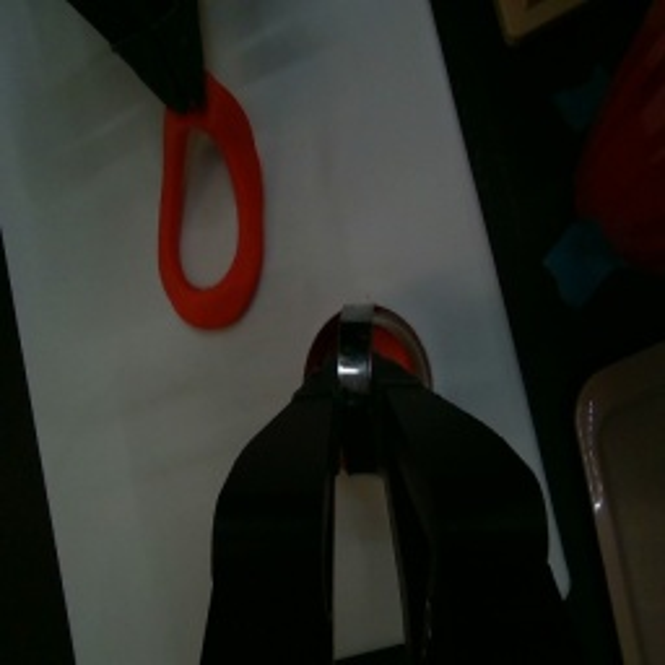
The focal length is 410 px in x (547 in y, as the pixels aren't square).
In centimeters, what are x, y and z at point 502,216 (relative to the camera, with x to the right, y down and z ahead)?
(7.5, -3.8, 17.9)

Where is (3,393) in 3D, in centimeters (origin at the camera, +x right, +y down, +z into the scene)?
(-18.4, 2.6, 22.5)

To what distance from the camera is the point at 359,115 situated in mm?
190

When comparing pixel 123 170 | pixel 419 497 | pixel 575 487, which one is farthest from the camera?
pixel 123 170

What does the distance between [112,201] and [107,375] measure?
6.9 cm

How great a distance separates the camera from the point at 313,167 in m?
0.194

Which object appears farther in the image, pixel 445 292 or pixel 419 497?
pixel 445 292

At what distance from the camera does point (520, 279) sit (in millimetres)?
178

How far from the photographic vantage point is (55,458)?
0.719 feet

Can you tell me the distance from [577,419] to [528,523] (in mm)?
125

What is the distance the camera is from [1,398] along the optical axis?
0.740 ft

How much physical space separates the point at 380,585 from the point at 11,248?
239mm

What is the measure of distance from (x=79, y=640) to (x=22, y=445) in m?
0.085

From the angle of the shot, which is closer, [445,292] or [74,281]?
[445,292]

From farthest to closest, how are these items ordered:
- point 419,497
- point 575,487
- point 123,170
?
point 123,170, point 575,487, point 419,497

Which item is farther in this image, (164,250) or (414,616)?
(164,250)

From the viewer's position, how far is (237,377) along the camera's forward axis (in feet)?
0.659

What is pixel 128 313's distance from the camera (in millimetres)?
211

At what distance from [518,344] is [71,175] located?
0.236m

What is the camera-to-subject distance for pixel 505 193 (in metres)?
0.179

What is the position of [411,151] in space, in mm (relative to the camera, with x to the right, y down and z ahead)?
(36, -62, 186)

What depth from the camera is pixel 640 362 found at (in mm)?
168

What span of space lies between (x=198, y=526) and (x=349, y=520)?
0.077 metres
